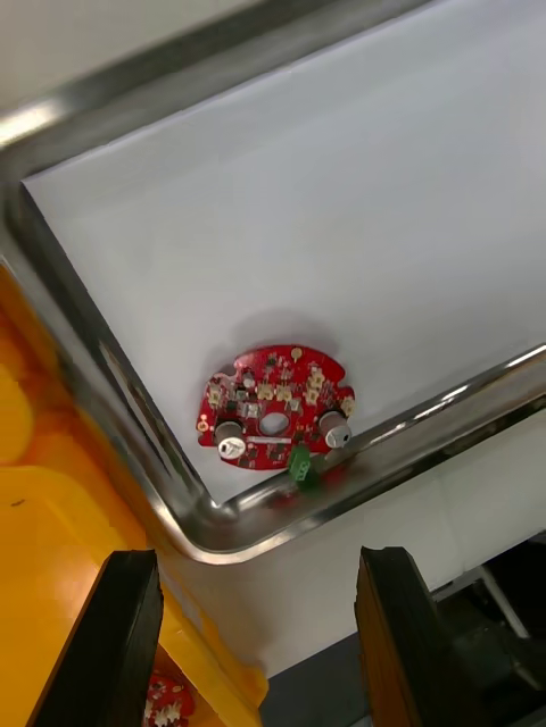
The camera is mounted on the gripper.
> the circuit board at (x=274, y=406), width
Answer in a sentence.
The circuit board at (x=274, y=406) has a width of 9.0 cm.
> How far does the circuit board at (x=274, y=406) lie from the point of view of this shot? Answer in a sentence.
The distance between the lens and the circuit board at (x=274, y=406) is 26.0 cm.
